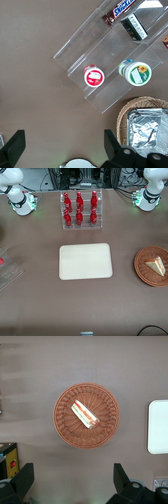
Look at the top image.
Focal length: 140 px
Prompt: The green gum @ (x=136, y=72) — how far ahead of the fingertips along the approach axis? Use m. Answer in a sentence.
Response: Along the tool axis, the green gum @ (x=136, y=72) sits beyond the tool tip by 0.154 m.

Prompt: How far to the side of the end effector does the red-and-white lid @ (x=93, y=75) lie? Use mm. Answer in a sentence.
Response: To be in line with the red-and-white lid @ (x=93, y=75), the fingertips should slide 64 mm to the right.

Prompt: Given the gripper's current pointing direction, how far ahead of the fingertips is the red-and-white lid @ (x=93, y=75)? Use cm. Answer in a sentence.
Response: Only counting the approach direction, the red-and-white lid @ (x=93, y=75) is forward of the fingertip plane by 22.2 cm.

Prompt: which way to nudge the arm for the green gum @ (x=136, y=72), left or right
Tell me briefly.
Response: Measured against the claw, the green gum @ (x=136, y=72) lies right.

